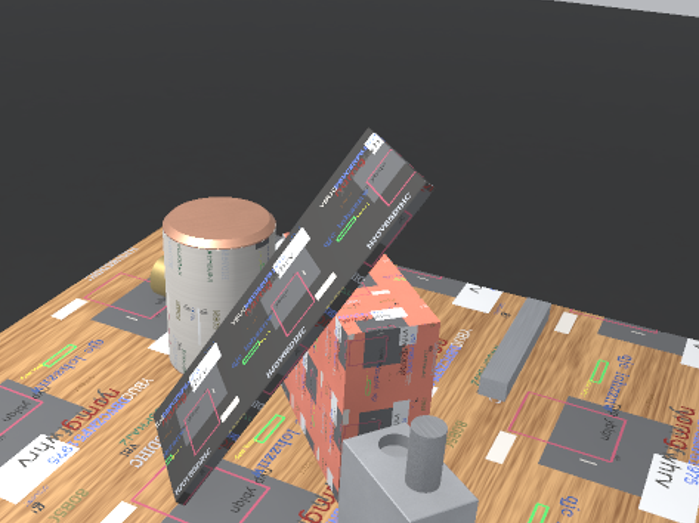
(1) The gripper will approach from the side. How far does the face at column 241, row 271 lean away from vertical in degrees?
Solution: roughly 0 deg
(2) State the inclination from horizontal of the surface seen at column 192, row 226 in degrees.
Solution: roughly 0 deg
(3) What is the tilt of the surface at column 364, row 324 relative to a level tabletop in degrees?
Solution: roughly 1 deg
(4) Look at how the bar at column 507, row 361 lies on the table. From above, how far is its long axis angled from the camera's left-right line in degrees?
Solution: roughly 66 deg
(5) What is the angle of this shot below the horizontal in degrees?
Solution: roughly 27 deg
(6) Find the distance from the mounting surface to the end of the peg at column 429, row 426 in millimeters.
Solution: roughly 32 mm
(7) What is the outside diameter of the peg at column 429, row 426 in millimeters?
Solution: roughly 17 mm
